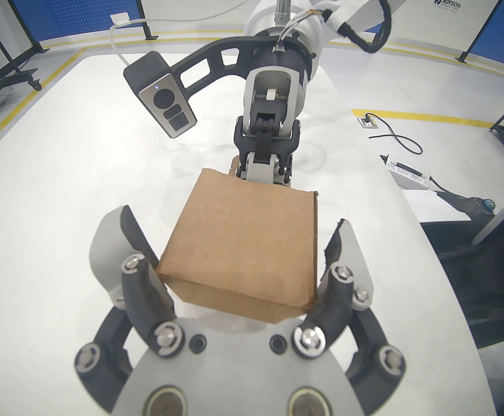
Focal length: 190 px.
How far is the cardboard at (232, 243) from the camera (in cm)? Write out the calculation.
Actual span: about 8.0 cm
Opposite edges: (173, 231), (316, 262)
Span in the image = sqrt((316 - 173)^2 + (262 - 231)^2) = 146 px
Distance from the camera = focal length * actual span / span in the image = 190 * 8.0 / 146 = 10.4 cm
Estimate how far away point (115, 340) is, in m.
0.068
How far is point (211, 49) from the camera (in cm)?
15.6
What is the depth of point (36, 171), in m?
0.227
